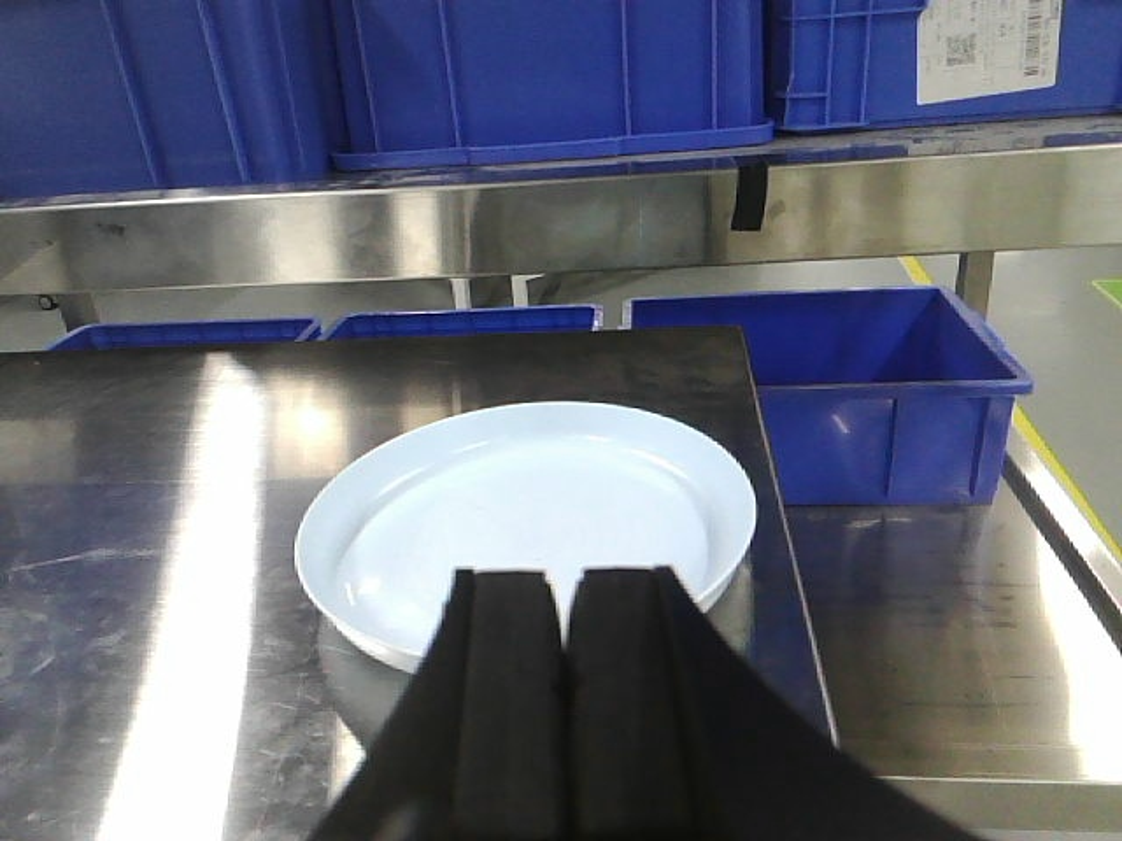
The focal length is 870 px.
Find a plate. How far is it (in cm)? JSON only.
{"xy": [558, 489], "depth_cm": 39.8}
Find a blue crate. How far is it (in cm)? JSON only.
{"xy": [886, 386], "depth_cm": 103.6}
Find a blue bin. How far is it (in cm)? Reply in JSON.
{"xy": [847, 69], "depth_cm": 68.7}
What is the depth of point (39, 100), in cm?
61.2
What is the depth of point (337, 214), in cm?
55.8
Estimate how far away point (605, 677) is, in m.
0.091
